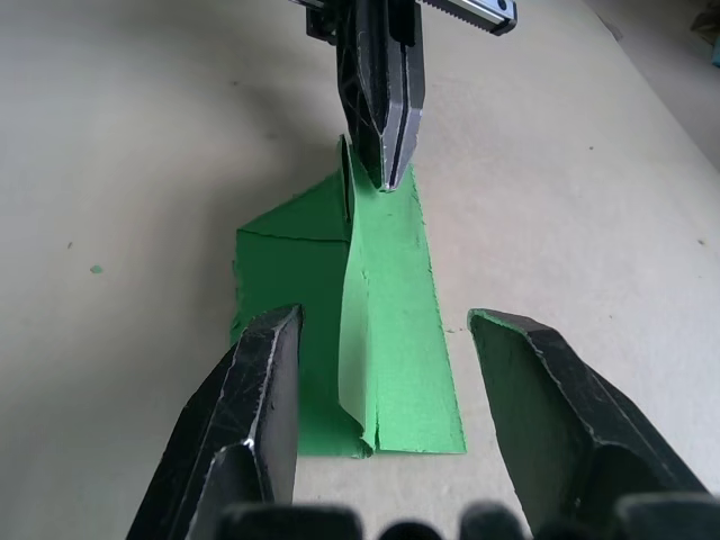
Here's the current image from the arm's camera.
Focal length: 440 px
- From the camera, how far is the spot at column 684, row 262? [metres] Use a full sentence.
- The estimated depth of the spot at column 684, row 262 from the camera is 0.217m.
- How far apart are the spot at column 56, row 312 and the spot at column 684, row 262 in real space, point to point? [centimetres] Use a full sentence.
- The straight-line distance between the spot at column 56, row 312 and the spot at column 684, row 262 is 26.4cm.
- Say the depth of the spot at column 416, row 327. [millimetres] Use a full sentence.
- Looking through the camera, the spot at column 416, row 327 is about 150mm away.
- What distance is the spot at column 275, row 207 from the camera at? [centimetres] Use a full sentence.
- The spot at column 275, row 207 appears at a camera distance of 16.6cm.
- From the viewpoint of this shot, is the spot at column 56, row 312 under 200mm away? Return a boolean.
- True
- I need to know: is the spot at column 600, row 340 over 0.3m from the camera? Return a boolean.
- False
